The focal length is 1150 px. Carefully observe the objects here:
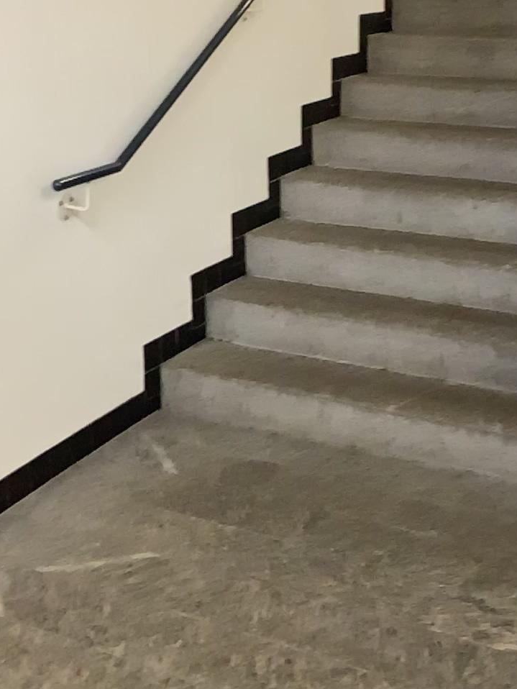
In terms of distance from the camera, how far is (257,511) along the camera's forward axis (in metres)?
3.24

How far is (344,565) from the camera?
9.70 ft

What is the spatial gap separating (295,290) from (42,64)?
53.2 inches

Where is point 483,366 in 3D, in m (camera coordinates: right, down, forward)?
(0.71, 0.07, 3.65)

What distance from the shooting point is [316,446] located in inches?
142

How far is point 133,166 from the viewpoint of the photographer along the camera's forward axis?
11.7 feet

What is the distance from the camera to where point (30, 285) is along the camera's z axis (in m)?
3.22

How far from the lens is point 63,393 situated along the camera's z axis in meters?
3.48

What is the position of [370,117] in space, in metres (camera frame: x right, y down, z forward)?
(0.46, -0.93, 4.65)

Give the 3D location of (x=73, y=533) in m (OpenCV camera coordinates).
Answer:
(-0.49, 0.50, 3.13)

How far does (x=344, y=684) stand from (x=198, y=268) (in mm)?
1926

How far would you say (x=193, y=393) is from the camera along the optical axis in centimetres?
381

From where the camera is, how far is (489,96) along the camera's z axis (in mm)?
4584

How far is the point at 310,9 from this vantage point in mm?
4624
